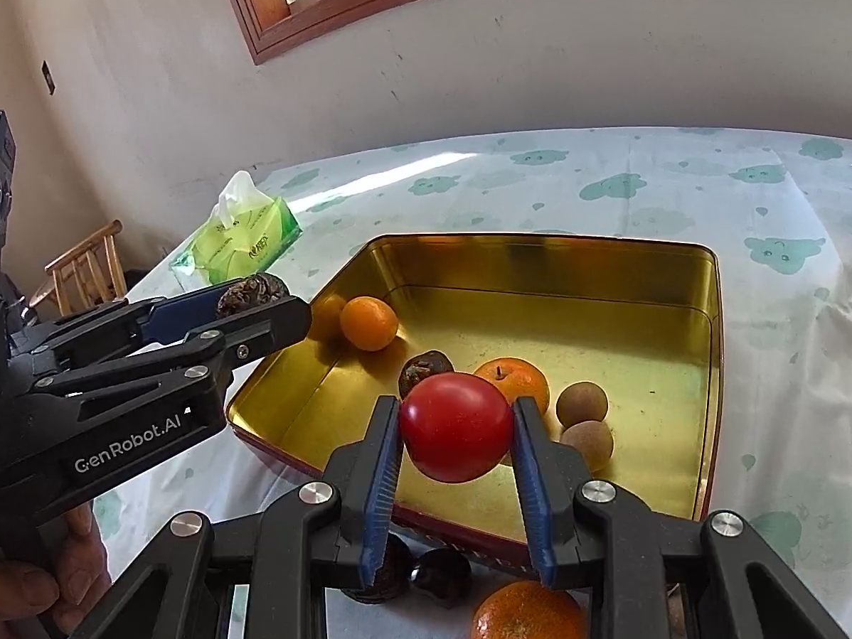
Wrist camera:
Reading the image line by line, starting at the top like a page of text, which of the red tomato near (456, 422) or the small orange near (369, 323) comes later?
The red tomato.
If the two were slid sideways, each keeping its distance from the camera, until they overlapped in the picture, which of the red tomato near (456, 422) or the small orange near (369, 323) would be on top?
The red tomato.
